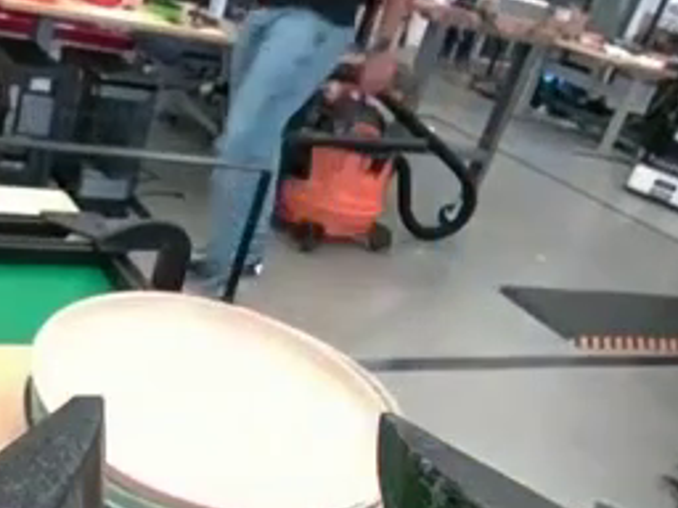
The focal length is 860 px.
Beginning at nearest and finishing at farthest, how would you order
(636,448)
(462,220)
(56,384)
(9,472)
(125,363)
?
(9,472), (56,384), (125,363), (636,448), (462,220)

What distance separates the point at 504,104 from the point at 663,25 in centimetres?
218.8

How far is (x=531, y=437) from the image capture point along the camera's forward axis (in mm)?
2460

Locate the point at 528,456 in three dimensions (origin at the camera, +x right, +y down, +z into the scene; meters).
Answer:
(0.470, 0.525, 2.362)

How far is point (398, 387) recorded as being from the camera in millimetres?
2463

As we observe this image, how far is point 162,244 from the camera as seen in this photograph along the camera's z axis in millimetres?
766

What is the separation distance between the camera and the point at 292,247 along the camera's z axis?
3184 mm

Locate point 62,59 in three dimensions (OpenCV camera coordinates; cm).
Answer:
(-92.4, -65.8, 277.7)

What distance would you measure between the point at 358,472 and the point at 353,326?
231.4cm

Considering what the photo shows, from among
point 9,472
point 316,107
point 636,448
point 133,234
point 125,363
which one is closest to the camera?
point 9,472

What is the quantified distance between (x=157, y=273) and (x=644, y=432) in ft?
7.485

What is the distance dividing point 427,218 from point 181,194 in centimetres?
116.4

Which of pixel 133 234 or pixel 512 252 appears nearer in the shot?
pixel 133 234

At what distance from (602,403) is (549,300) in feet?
2.486

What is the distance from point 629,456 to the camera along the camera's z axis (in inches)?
100.64

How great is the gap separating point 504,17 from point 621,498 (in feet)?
6.786

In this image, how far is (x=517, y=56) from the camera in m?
3.932

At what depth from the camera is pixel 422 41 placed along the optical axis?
3644 mm

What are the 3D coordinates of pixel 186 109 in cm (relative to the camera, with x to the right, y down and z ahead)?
(-68.0, -64.2, 378.4)

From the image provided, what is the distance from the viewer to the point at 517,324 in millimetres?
3180

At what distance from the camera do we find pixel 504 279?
11.768 feet

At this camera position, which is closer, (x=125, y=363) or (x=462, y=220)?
(x=125, y=363)

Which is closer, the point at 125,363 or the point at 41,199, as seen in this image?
the point at 125,363
